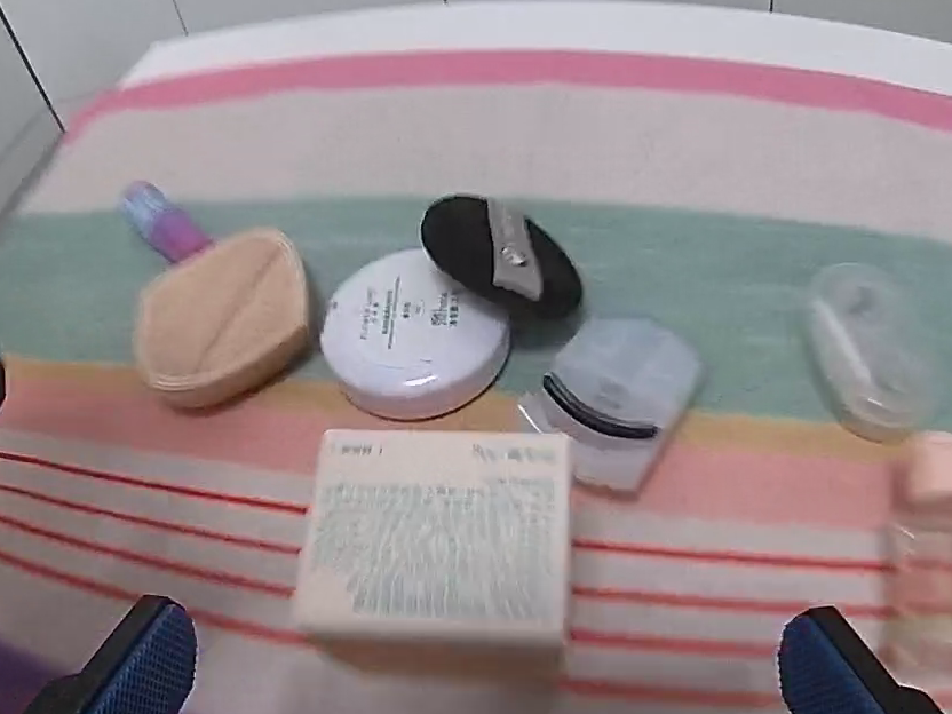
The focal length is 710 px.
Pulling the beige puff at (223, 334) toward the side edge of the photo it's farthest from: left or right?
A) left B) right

B

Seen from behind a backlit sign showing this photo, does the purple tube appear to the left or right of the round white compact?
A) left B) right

B

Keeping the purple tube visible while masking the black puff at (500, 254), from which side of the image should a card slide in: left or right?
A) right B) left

A

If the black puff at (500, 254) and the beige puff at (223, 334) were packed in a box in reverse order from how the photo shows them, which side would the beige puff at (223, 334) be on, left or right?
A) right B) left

A

